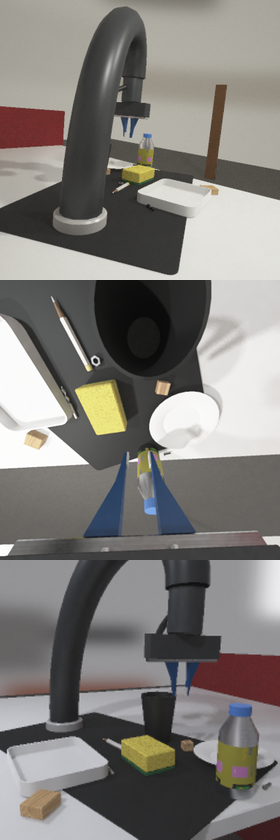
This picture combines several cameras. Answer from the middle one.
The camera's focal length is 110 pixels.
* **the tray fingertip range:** 0.235 m.
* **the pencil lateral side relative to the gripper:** Left.
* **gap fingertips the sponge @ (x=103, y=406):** 0.104 m.
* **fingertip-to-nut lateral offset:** Left: 0.069 m.
